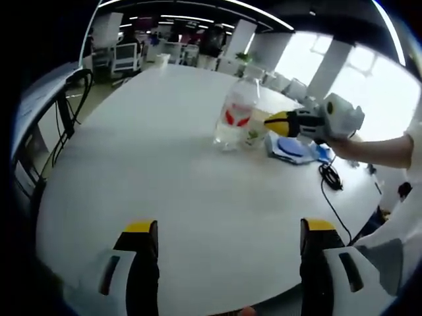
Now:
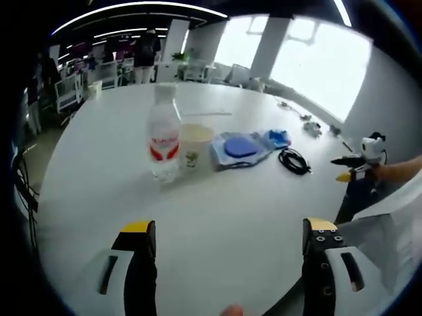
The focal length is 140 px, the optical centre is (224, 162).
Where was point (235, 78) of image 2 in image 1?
[292, 92]
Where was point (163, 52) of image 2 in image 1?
[227, 48]
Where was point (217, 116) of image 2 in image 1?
hidden
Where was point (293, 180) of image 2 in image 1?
[327, 191]
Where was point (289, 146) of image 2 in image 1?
[330, 163]
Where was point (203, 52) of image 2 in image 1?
[265, 59]
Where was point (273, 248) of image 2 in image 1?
[298, 237]
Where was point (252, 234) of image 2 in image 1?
[285, 216]
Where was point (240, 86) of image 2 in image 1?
[295, 100]
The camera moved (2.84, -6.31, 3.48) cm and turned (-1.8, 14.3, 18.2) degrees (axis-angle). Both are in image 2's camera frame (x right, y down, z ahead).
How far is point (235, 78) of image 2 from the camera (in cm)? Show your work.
In image 1: (292, 92)
Lens distortion: too large to triangulate
Depth ≈ 208.2 cm
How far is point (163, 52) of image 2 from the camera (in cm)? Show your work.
In image 1: (227, 48)
Lens distortion: too large to triangulate
Depth ≈ 365.7 cm
